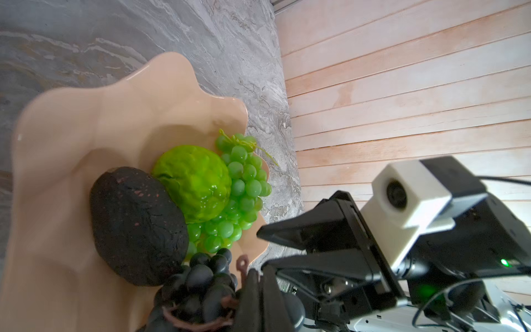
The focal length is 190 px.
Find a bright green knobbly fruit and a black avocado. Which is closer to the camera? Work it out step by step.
Bright green knobbly fruit: at (195, 184), depth ≈ 16.1 cm
Black avocado: at (137, 227), depth ≈ 12.3 cm
Depths: 12.3 < 16.1
Answer: black avocado
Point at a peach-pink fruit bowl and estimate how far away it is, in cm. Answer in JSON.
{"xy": [72, 129], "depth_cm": 9.9}
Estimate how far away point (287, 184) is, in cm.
55.5
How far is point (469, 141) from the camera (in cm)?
51.9
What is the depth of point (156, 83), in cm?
14.8
